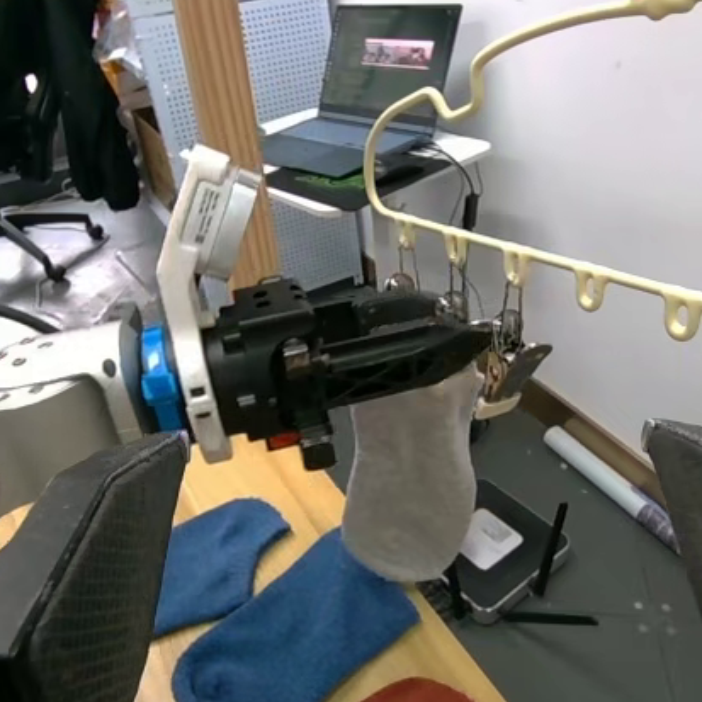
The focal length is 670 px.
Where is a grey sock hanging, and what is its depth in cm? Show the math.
Position in the image: (407, 483)
Edges: (350, 469), (474, 476)
Apparent size = √((474 - 350)² + (476 - 469)²) = 124 px
Real size ≈ 7.1 cm
Distance = focal length · real size / apparent size = 670 · 7.1 / 124 = 38.4 cm
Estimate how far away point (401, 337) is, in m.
0.258
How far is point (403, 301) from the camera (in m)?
0.286
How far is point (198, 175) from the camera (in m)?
0.232
